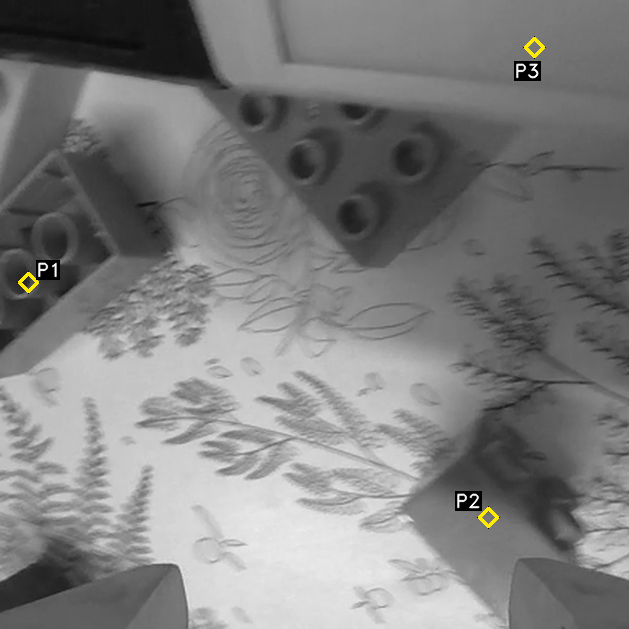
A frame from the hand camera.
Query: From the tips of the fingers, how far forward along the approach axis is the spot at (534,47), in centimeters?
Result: 3.7cm.
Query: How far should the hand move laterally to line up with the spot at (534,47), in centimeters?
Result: Right 3.0cm.
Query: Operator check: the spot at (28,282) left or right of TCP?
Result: Left.
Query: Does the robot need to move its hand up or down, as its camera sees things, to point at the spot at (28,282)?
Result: Up.
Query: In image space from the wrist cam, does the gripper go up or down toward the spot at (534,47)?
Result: Up.
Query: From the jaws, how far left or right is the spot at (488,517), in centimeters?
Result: Right 2.7cm.
